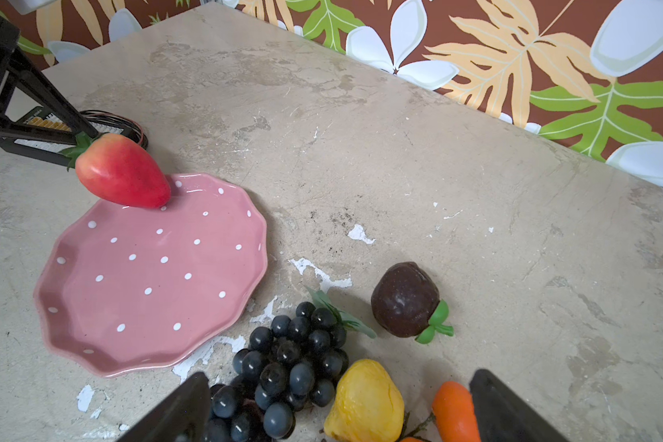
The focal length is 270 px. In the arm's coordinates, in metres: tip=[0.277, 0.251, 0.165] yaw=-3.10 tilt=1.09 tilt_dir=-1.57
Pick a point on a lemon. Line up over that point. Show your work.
Lemon: pixel (364, 420)
Spot straight below the gripper: (325, 417)
Gap right in the picture ≈ 0.025 m
Gap up in the picture ≈ -0.003 m
Picture right, in the arm's axes = (cos(yaw), sin(yaw)) = (cos(-3.10), sin(-3.10)) = (-0.999, -0.042)
Picture up, in the arm's axes = (-sin(yaw), cos(yaw)) = (0.042, -0.999)
Move = gap right × picture right + gap up × picture up = 0.025 × (-0.999, -0.042) + (-0.003) × (0.042, -0.999) = (-0.025, 0.002) m
New position = tip + move = (0.277, 0.251) + (-0.025, 0.002) = (0.252, 0.253) m
Length of the move = √((-0.025)² + 0.002²) = 0.025 m
Lined up already (within 0.02 m)? 0.025 ≥ 0.02, so no
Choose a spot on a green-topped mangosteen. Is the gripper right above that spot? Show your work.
Green-topped mangosteen: pixel (410, 310)
Spot straight below the gripper: (325, 417)
Gap right in the picture ≈ 0.065 m
Gap up in the picture ≈ 0.067 m
Picture right, in the arm's axes = (cos(yaw), sin(yaw)) = (cos(-3.10), sin(-3.10)) = (-0.999, -0.042)
Picture up, in the arm's axes = (-sin(yaw), cos(yaw)) = (0.042, -0.999)
Move = gap right × picture right + gap up × picture up = 0.065 × (-0.999, -0.042) + 0.067 × (0.042, -0.999) = (-0.062, -0.070) m
New position = tip + move = (0.277, 0.251) + (-0.062, -0.070) = (0.215, 0.181) m
Length of the move = √((-0.062)² + (-0.070)²) = 0.094 m
Lined up (within 0.02 m)? 0.094 ≥ 0.02, so no
